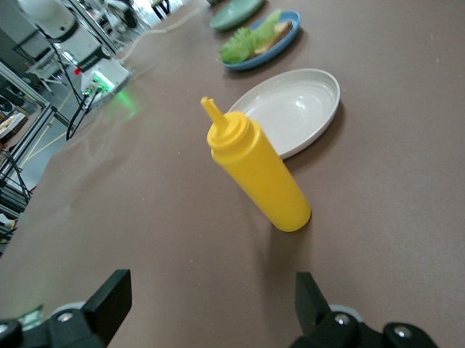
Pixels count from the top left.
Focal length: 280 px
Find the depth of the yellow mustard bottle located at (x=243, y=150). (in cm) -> 21.6 centimetres
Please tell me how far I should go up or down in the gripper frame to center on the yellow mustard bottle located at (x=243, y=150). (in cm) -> 7.2 centimetres up
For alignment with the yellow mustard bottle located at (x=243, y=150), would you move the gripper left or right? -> Right
